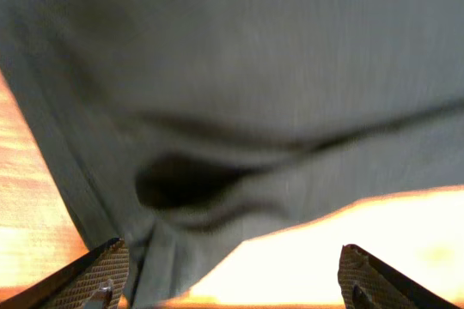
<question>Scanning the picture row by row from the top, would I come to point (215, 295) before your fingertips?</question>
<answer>no</answer>
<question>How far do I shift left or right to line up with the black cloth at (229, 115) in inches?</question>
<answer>left 0.1 in</answer>
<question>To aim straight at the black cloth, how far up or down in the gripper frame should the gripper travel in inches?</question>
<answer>up 0.7 in</answer>
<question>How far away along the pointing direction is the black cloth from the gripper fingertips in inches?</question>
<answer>3.8 in</answer>
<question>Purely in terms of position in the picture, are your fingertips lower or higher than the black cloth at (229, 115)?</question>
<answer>lower</answer>
